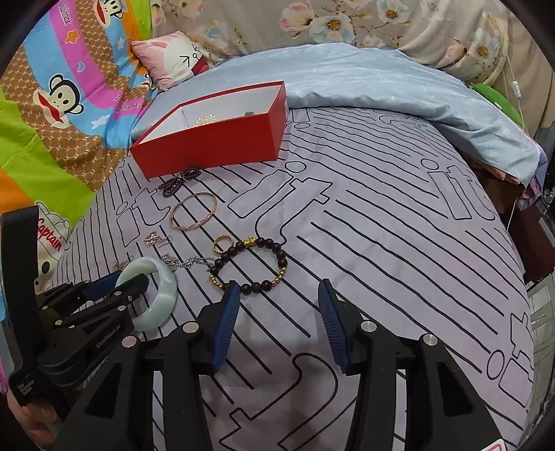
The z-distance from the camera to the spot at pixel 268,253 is 18.4 centimetres.
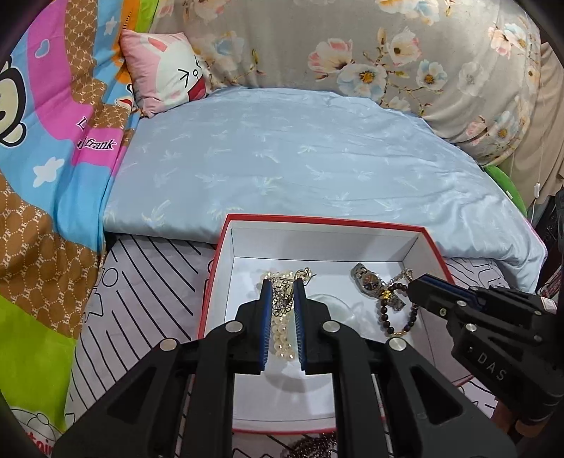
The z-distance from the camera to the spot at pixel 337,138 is 47.0 centimetres.
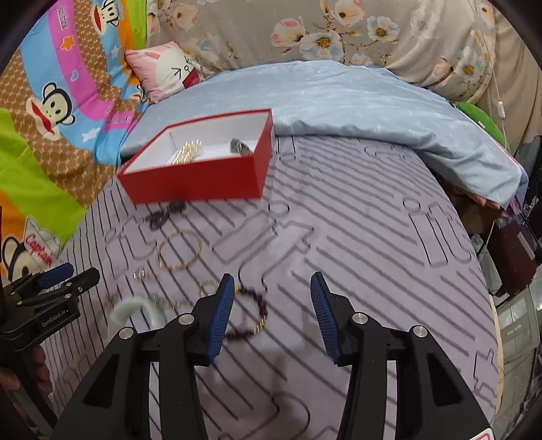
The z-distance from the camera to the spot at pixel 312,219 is 23.7 centimetres.
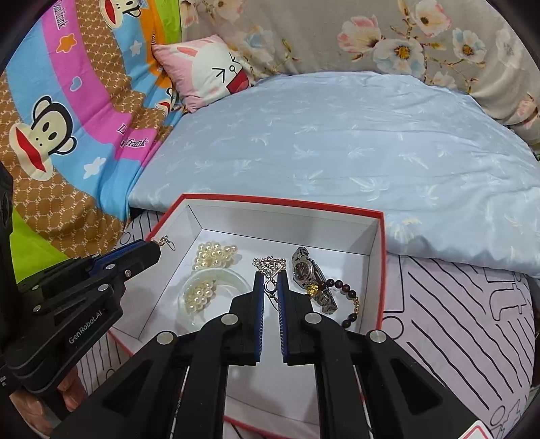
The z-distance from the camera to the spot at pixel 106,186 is 34.6 centimetres.
